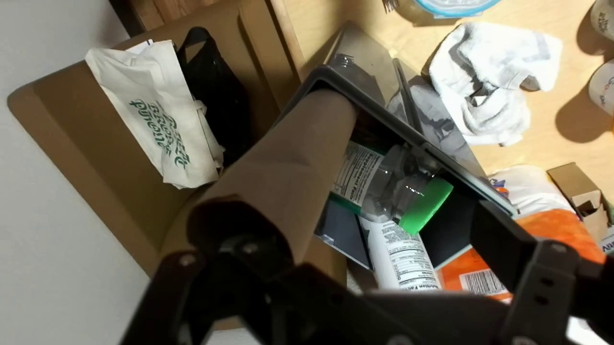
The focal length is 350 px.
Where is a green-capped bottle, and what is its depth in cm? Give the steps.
Position in the image: (427, 205)
Endpoints: (373, 221), (408, 149)
Apparent size = √((408 - 373)² + (221 - 149)²) = 80 px
Physical size ≈ 7.2 cm
Distance = focal length · physical size / apparent size = 350 · 7.2 / 80 = 31.5 cm
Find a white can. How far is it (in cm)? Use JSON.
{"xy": [402, 254], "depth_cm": 29.6}
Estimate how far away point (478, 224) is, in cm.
15.3
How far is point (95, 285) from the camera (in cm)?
97.7
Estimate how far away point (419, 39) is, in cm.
57.0
